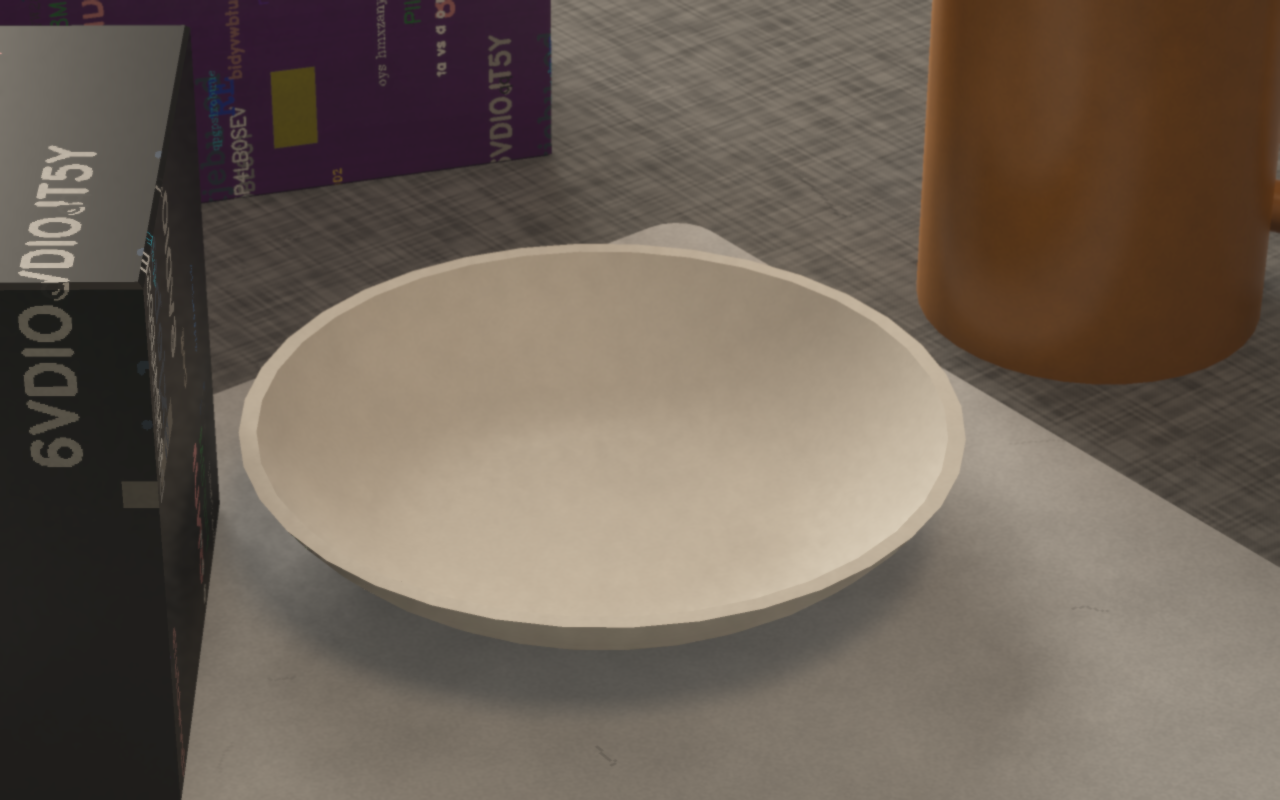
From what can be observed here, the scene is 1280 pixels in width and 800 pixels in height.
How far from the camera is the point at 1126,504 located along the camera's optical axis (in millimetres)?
640

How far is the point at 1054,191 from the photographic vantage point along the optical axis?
0.657 m

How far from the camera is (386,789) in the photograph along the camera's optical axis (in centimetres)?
56.8

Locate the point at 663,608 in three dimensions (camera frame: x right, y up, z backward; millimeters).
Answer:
(4, -35, -605)

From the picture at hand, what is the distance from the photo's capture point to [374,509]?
626 millimetres

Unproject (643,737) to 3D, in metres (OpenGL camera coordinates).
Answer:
(0.001, -0.054, -0.581)

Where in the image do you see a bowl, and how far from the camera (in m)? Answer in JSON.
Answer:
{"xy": [602, 443], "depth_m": 0.649}

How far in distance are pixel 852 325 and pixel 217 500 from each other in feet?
0.387

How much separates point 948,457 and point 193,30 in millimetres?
192

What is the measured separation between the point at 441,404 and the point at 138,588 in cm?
12.1

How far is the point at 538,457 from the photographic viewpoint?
0.644 m

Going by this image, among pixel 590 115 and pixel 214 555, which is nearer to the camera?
pixel 214 555

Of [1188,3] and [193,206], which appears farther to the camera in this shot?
[1188,3]

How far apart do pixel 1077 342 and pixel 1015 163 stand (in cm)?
3.7

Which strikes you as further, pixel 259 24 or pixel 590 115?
pixel 590 115

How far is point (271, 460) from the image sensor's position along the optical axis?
612 mm

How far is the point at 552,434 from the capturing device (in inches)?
25.63

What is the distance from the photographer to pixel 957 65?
661mm
